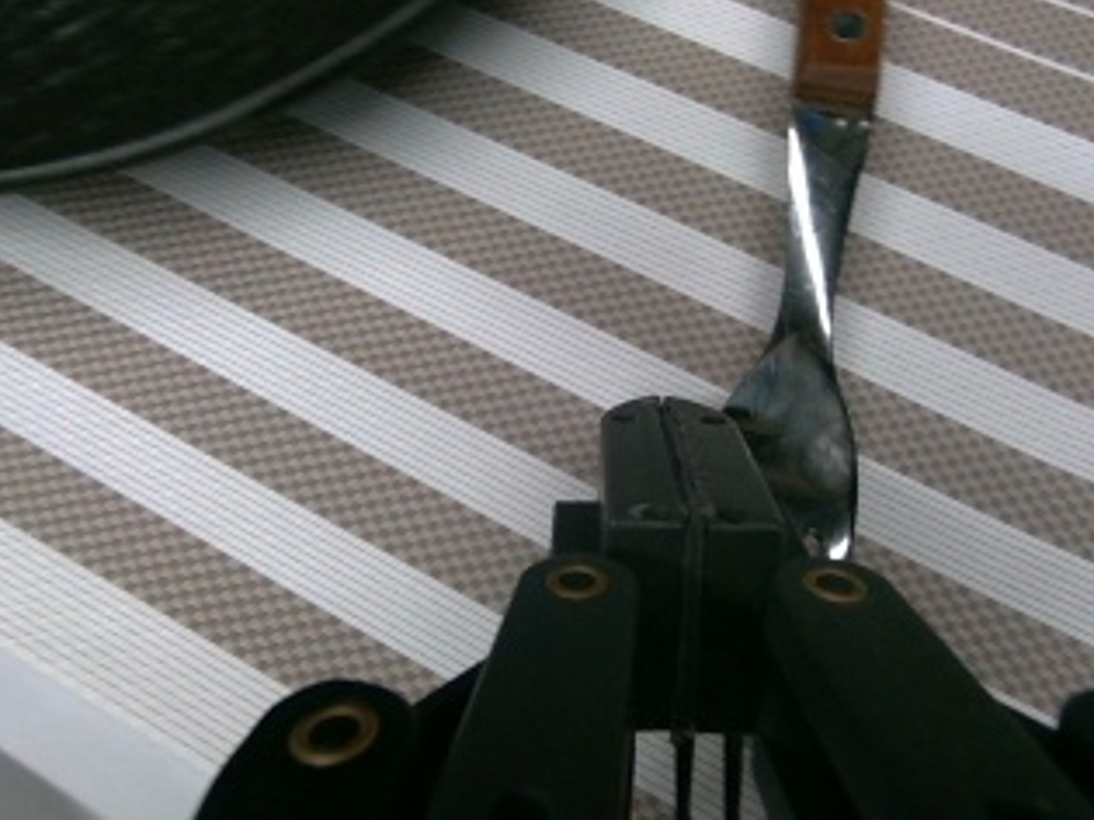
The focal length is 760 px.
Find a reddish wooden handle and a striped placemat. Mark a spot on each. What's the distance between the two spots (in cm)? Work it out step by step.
Reddish wooden handle: at (838, 36), depth ≈ 13.0 cm
Striped placemat: at (241, 370), depth ≈ 12.2 cm
Offset across the image ≈ 11.5 cm
Depth offset = 13.0 - 12.2 = 0.8 cm
Straight-line distance = √(offset across the image² + depth offset²) = √(11.5² + 0.8²) = 11.5 cm
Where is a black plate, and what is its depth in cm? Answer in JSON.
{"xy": [26, 85], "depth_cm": 11.7}
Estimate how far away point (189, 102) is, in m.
0.110
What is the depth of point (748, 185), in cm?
12.7
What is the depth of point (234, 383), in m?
0.121
